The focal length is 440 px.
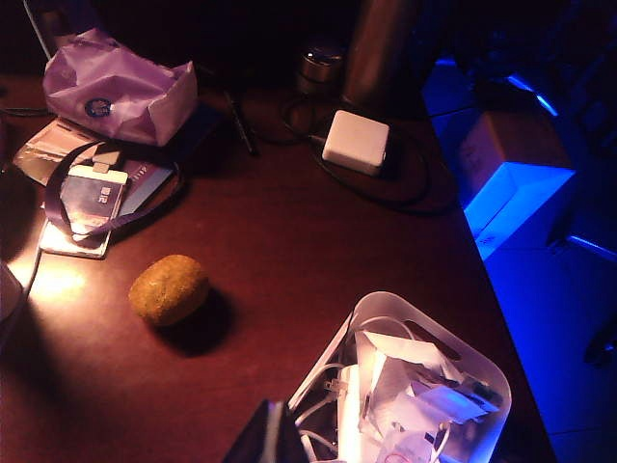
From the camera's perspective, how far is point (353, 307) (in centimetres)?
48.1

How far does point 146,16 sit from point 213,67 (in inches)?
5.12

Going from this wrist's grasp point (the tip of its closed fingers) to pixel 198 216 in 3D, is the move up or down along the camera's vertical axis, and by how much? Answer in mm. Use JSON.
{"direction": "up", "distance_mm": 56}

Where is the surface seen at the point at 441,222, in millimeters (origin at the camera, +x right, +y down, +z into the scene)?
(162, -13, 571)

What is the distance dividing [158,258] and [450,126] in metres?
0.529

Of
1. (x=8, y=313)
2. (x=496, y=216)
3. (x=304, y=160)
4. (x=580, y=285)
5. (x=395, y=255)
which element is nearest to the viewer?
(x=8, y=313)

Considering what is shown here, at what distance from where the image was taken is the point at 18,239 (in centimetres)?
44.7

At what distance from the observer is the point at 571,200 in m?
1.768

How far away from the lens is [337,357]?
1.265ft

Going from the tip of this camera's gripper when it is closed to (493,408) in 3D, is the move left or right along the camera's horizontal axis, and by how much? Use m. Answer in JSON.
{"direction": "right", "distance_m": 0.145}

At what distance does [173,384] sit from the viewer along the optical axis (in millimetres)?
404

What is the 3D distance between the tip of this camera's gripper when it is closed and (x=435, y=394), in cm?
28.3

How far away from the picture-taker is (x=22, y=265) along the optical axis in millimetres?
435

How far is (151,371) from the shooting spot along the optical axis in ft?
1.334

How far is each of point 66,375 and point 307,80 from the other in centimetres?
46.9

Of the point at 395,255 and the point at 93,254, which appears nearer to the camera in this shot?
the point at 93,254

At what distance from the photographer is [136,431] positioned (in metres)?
0.379

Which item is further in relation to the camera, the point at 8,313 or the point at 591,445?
the point at 591,445

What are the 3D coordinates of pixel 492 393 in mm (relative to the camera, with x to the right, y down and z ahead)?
(136, 124, 340)

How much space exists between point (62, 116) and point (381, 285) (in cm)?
41.0

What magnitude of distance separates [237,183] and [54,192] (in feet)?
0.641

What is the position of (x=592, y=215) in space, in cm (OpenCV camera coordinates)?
(110.3, -6.8, 176.0)

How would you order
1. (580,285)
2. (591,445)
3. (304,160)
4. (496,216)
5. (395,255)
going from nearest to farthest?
(395,255) → (304,160) → (496,216) → (591,445) → (580,285)

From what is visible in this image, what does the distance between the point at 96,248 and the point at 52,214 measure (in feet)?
0.176

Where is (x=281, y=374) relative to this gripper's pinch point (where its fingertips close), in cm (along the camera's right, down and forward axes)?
(-2.5, 10.1, 33.3)

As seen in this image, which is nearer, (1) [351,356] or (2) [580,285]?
(1) [351,356]

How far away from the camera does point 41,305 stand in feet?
1.374
